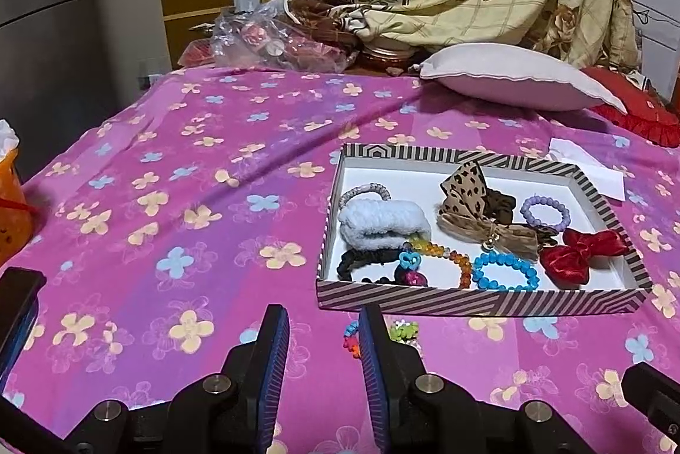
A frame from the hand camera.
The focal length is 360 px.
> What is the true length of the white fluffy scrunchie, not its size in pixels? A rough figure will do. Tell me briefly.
About 83 millimeters.
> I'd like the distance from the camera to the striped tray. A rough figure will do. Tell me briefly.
The striped tray sits about 282 millimeters away.
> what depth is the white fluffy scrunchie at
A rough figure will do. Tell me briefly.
The depth is 317 millimeters.
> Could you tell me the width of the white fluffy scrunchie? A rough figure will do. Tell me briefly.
About 44 millimeters.
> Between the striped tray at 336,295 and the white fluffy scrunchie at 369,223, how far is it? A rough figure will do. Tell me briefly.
That's roughly 73 millimeters.
